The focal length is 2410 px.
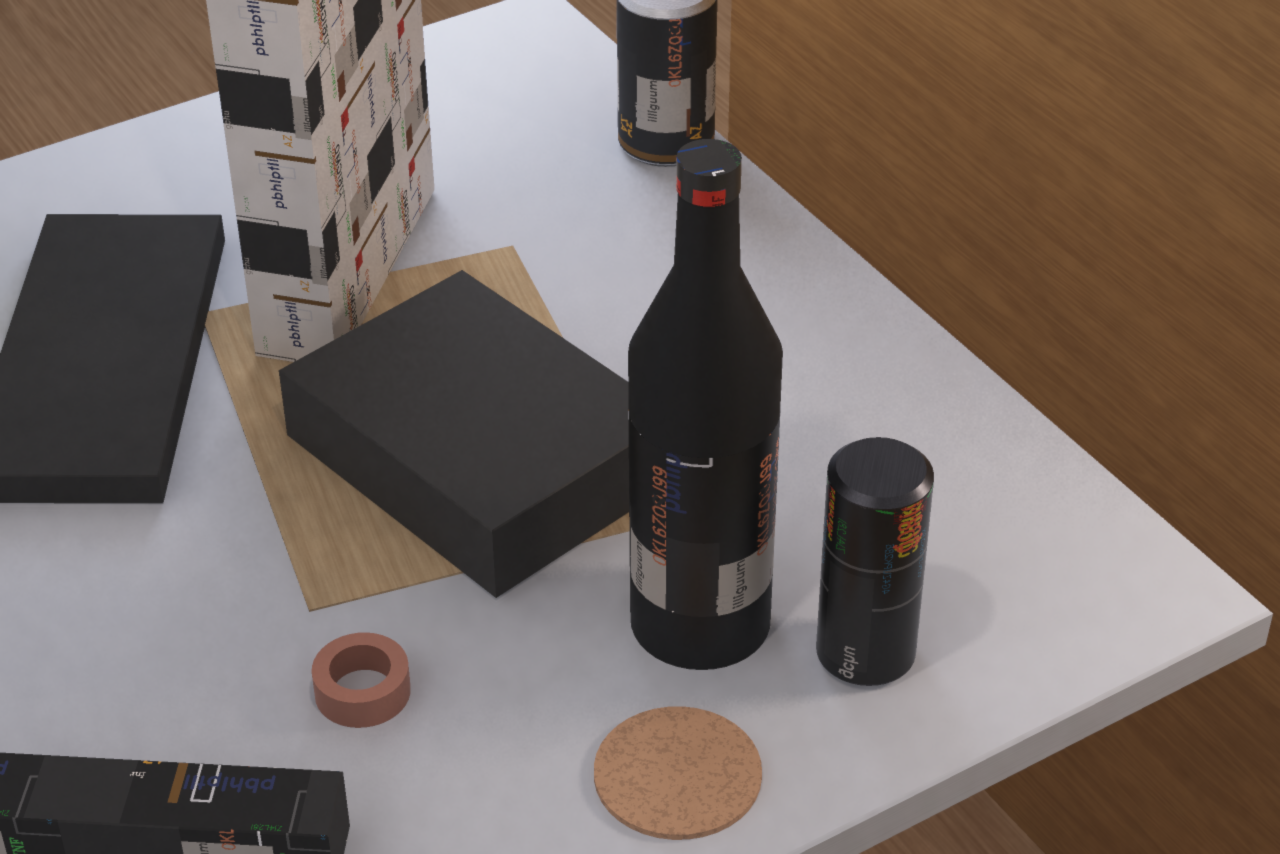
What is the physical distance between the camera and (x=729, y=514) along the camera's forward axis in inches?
47.32

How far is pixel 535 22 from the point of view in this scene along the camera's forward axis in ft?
5.79

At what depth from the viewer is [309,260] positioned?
1.41 metres

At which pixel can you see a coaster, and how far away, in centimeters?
[677, 773], 121.3 centimeters

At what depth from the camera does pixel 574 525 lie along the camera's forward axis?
52.36 inches

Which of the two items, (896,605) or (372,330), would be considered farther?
(372,330)

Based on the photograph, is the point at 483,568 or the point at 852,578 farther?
the point at 483,568

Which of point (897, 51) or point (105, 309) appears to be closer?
point (105, 309)

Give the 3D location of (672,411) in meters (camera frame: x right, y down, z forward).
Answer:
(0.016, -0.007, 1.160)

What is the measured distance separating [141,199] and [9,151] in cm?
123.2

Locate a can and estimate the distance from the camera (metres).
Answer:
[873, 560], 1.199 metres

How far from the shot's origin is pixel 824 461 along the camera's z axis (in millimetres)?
1398

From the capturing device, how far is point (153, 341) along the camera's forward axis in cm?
144.9

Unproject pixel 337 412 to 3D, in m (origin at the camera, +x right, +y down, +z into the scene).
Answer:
(-0.170, -0.008, 1.352)

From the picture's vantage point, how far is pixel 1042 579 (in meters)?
1.32

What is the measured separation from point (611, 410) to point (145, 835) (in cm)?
36.4

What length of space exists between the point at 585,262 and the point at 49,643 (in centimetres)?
44.0

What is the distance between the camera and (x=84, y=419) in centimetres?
139.5

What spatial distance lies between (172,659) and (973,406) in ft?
1.62
